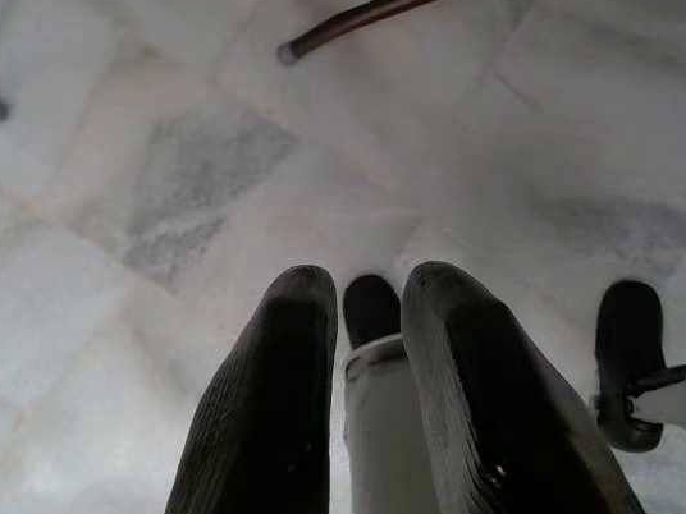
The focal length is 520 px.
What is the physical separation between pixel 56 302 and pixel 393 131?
0.493 meters

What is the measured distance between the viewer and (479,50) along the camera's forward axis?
66.6cm

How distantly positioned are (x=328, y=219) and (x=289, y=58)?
213 millimetres

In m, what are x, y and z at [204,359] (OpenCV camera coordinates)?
(-0.178, 0.132, 0.667)

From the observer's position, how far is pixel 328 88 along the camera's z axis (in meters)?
0.674

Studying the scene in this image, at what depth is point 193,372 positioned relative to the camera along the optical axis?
668 mm

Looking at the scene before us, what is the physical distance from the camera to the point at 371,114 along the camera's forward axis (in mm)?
669

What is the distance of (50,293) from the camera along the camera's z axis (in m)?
0.679

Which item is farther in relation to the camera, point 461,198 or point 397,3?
point 461,198

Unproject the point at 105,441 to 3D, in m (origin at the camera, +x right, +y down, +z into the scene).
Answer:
(-0.309, 0.240, 0.674)

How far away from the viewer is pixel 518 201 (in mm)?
652

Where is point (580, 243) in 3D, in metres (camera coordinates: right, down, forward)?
(0.293, -0.017, 0.649)

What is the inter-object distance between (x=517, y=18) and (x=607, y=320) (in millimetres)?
396

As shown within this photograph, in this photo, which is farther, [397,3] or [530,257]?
[530,257]

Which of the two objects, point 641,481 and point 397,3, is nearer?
point 397,3

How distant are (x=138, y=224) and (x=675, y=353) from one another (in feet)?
2.262

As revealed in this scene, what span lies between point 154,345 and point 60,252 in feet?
0.578

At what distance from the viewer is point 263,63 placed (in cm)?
67.5

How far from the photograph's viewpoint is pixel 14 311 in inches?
26.83

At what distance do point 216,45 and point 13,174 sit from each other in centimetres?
32.3

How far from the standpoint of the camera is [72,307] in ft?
2.221
